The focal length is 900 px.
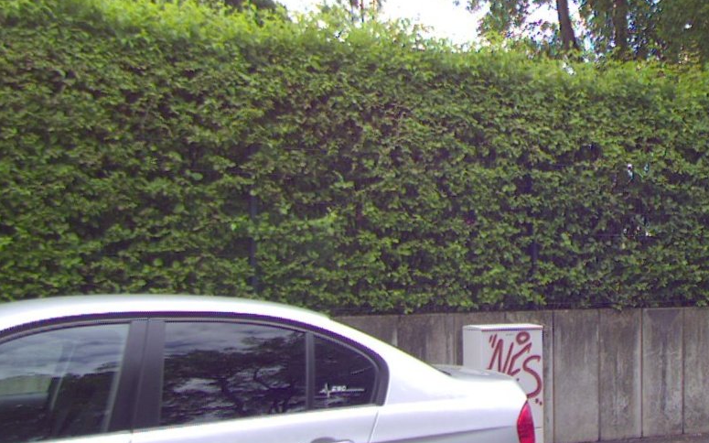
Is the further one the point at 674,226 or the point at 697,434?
the point at 674,226

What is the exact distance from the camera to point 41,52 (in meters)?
6.74

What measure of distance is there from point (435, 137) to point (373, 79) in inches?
27.5

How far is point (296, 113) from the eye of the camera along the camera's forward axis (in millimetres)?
7340

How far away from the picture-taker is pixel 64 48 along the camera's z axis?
675 cm

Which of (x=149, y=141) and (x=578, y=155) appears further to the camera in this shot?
(x=578, y=155)

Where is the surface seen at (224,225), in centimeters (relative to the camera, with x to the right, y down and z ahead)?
(-94, 4, 694)

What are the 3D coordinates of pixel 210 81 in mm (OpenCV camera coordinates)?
(-1044, -999, 7100)

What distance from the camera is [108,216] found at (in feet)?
22.5

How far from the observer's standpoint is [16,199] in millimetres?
6398

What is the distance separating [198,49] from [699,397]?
18.2 feet

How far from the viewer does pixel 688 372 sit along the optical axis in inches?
332

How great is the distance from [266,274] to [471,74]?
8.57ft

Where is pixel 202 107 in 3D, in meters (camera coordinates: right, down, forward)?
(-1.10, -0.80, 7.04)

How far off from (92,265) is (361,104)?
2526 millimetres

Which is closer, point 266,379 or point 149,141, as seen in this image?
point 266,379

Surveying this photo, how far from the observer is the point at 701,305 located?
8513 millimetres

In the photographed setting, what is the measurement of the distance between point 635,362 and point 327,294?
3.11 metres

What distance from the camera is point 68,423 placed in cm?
437

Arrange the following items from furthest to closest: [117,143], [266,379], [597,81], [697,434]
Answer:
1. [597,81]
2. [697,434]
3. [117,143]
4. [266,379]

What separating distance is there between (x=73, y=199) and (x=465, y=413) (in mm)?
3659

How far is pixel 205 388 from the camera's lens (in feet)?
16.2

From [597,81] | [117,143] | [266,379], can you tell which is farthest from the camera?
[597,81]
